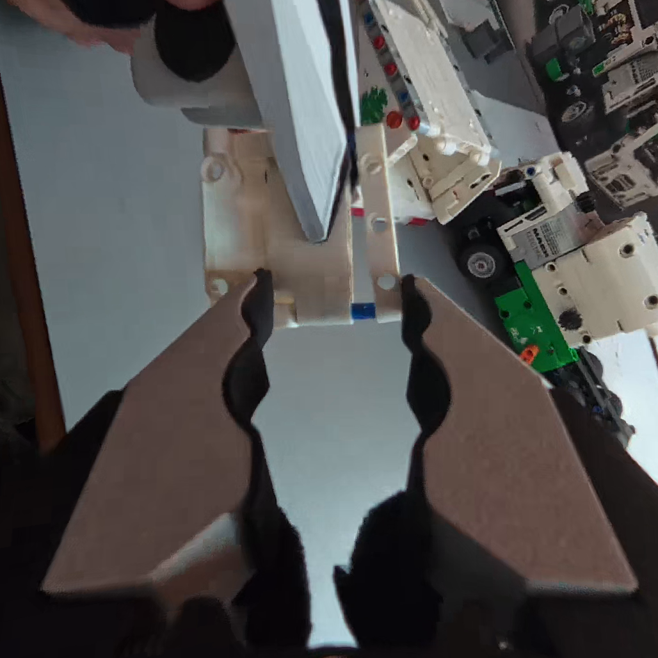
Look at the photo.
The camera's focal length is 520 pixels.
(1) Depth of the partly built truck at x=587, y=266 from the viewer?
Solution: ~29.4 centimetres.
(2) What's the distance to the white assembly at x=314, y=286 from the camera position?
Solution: ~14.7 centimetres.
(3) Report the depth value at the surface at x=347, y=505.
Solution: ~22.2 centimetres.
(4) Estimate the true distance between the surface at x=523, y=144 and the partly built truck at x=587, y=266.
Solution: ~23.4 centimetres.
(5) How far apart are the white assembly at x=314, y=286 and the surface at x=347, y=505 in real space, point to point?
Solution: ~11.7 centimetres.
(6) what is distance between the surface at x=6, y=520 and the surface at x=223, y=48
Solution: ~12.1 centimetres.
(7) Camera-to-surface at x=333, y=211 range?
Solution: ~14.3 centimetres.
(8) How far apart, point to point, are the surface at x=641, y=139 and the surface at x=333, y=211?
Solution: ~49.5 centimetres.
